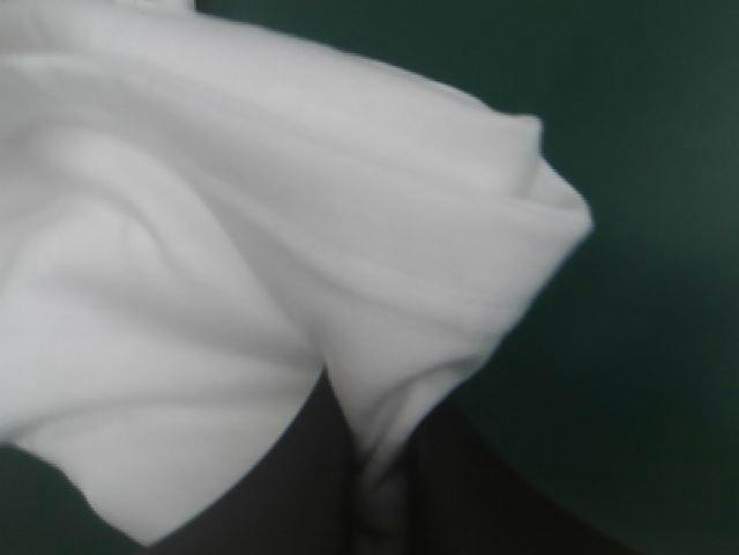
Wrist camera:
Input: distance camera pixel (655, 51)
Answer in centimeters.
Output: Close to 13.6 cm.
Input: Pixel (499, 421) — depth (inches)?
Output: It's about 5.8 in away.
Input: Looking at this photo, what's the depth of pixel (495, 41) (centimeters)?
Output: About 15.4 cm from the camera.
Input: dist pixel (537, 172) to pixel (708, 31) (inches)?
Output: 1.9 in
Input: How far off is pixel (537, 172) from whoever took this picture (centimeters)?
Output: It's 13.9 cm away.
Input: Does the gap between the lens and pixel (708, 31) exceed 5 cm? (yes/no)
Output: yes
